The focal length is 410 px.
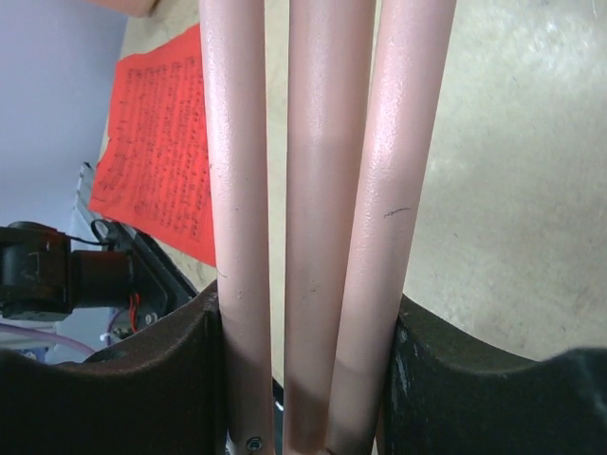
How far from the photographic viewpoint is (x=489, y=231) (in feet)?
0.61

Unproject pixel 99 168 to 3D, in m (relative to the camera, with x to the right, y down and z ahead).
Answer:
(-0.272, -0.079, 0.548)

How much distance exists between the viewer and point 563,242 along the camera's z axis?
164 mm

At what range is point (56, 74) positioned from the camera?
1.957ft

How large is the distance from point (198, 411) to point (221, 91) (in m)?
0.07

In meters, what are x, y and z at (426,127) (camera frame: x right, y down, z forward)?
(0.023, -0.019, 0.078)

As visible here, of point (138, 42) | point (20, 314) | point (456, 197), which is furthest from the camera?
point (138, 42)

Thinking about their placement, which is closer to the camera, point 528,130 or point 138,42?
point 528,130

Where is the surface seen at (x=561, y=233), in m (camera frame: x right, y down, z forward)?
(0.105, 0.003, 0.166)

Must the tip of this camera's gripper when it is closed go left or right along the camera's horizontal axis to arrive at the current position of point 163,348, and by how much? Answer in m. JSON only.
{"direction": "left", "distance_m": 0.025}

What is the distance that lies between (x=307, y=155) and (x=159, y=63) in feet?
1.50

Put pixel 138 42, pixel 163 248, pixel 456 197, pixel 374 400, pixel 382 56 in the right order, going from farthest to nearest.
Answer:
pixel 138 42, pixel 163 248, pixel 456 197, pixel 374 400, pixel 382 56

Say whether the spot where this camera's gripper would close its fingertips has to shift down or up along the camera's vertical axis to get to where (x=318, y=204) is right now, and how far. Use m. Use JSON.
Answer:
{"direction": "up", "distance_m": 0.023}

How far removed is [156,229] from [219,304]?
0.38 metres

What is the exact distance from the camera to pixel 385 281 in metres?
0.09

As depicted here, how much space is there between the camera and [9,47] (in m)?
0.55

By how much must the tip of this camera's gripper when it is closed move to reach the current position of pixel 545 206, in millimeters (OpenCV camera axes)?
(102, -27, 21)

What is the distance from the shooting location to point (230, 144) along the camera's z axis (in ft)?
0.27

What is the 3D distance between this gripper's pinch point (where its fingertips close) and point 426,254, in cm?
8.8

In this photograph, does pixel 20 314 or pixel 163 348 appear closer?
pixel 163 348

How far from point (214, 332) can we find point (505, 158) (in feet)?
0.50

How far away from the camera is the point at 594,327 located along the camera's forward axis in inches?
6.08

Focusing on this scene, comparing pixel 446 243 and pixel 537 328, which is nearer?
pixel 537 328

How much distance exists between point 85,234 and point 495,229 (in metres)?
0.61

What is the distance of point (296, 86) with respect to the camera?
0.287 ft

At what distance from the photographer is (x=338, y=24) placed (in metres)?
0.08
